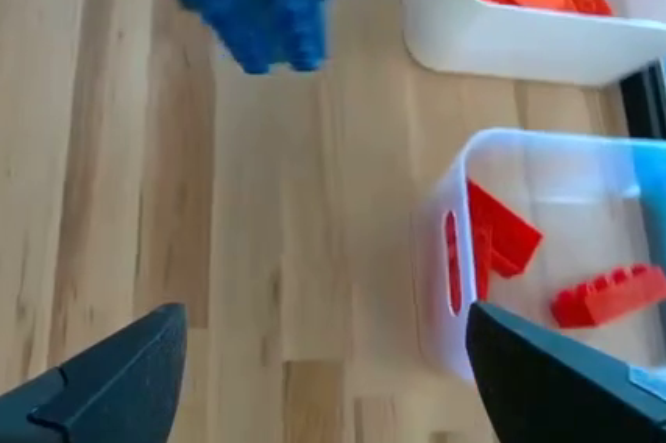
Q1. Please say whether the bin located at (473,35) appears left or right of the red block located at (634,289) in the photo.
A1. left

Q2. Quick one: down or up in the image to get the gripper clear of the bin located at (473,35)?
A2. down

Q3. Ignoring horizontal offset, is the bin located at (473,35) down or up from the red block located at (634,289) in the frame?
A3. up

